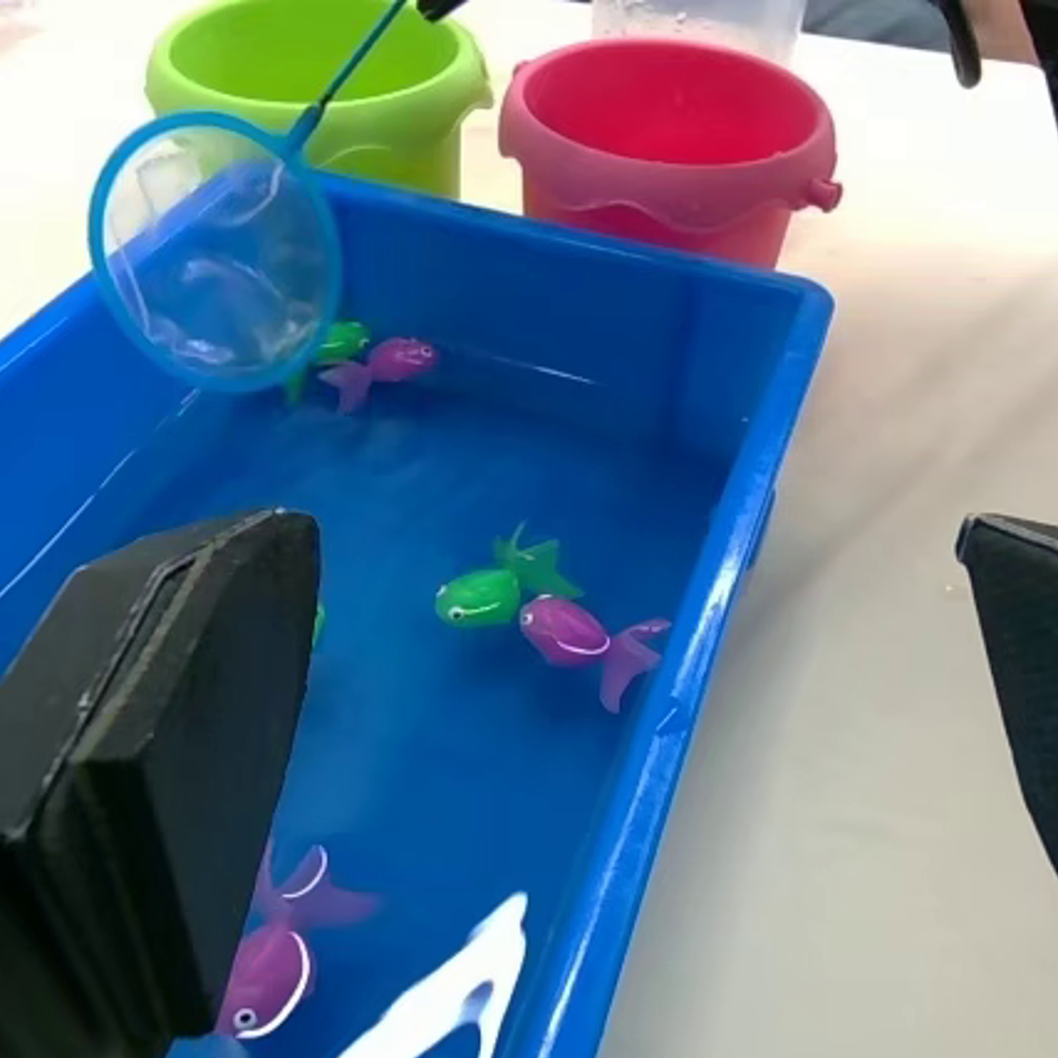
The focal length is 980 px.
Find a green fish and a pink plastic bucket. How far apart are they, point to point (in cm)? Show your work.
Green fish: at (486, 595), depth ≈ 24.2 cm
Pink plastic bucket: at (692, 147), depth ≈ 36.3 cm
Difference in the image plane ≈ 17.8 cm
Depth difference = 36.3 - 24.2 = 12.1 cm
Straight-line distance = √(difference in the image plane² + depth difference²) = √(17.8² + 12.1²) = 21.5 cm
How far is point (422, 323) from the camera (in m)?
0.299
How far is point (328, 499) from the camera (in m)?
0.280
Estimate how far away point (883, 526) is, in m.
0.307
